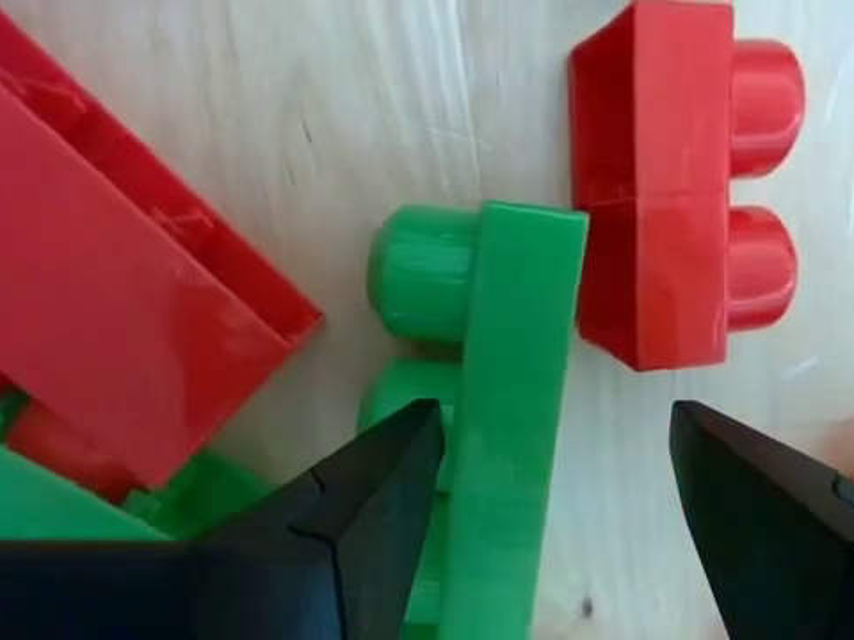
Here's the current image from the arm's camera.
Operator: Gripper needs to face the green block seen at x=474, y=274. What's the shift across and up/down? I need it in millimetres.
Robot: left by 15 millimeters, up by 31 millimeters
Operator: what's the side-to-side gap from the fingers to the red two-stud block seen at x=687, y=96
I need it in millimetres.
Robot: right by 18 millimeters
